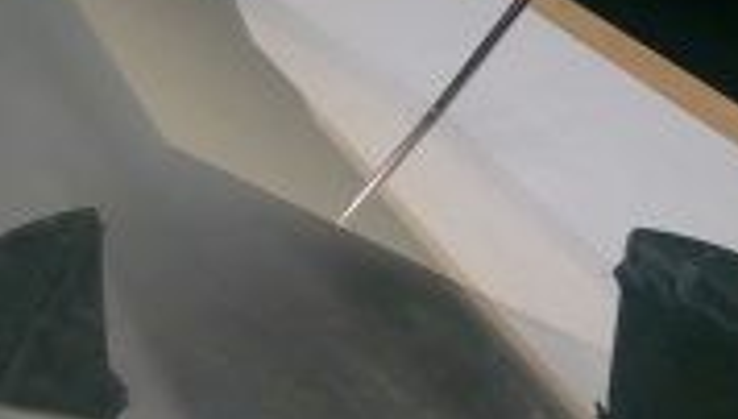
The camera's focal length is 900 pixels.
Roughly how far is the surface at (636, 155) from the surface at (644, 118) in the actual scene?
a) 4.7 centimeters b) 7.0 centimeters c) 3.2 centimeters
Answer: a
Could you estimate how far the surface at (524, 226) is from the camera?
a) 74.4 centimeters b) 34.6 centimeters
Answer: b
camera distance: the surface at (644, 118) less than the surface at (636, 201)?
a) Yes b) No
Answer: b
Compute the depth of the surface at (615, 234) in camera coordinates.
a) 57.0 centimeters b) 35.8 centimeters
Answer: b
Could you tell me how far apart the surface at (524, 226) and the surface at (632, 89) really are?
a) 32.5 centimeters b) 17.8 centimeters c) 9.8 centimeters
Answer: b
